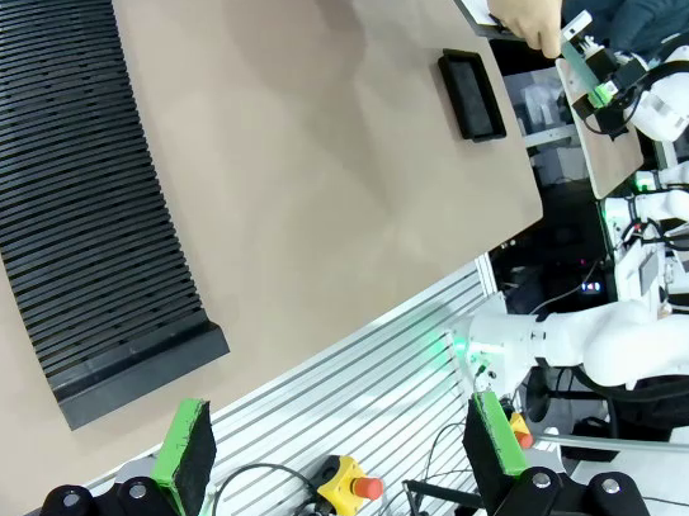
The point at <338, 360> — depth?

78.1 centimetres

Work out how far the point at <315, 401> is from the point at <269, 175>.

39.0 centimetres

If I'm looking through this camera, how far away is the point at <269, 175>?

56.2 centimetres

At what distance from the camera does the point at <537, 271> appear?

217.8 centimetres

